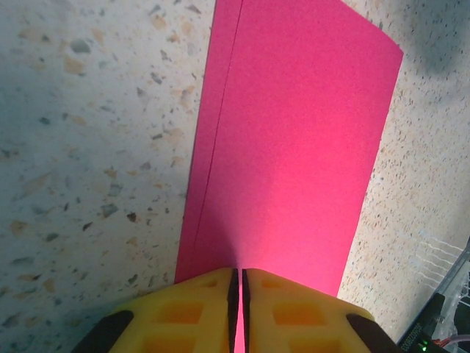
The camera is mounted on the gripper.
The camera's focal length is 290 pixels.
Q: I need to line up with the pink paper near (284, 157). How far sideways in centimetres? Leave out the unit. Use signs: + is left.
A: -1.5
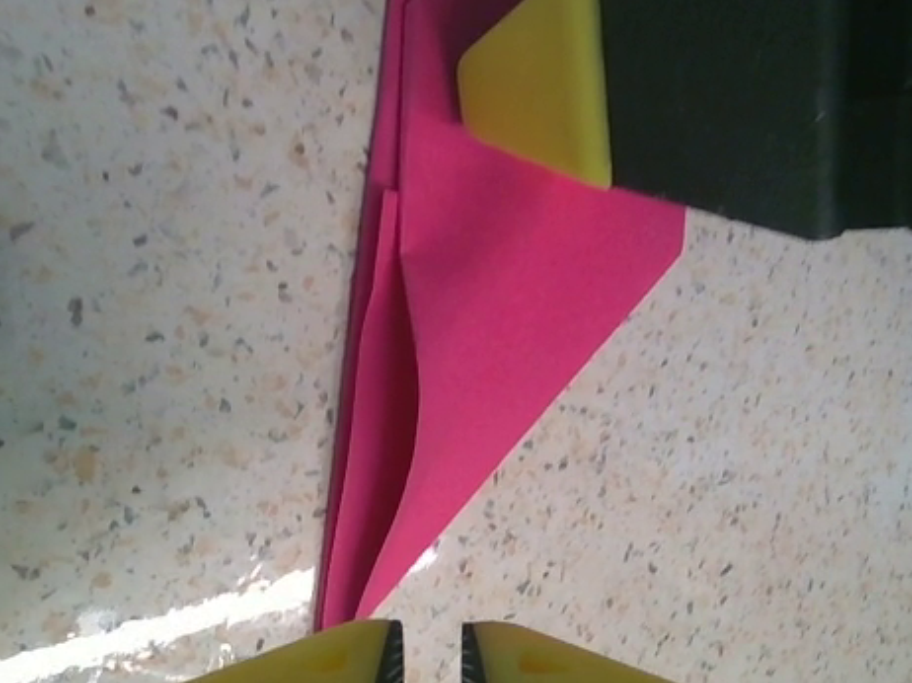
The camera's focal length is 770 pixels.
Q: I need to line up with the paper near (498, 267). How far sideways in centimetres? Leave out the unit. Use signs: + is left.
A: -1.3
